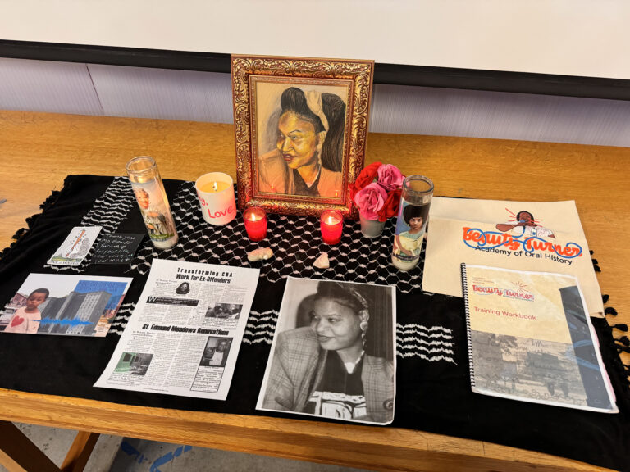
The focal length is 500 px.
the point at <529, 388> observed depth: 86.0 centimeters
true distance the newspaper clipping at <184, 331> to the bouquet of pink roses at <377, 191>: 46.4 centimeters
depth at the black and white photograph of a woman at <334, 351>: 90.7 centimeters
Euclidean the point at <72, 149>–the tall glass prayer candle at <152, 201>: 51.5 centimeters
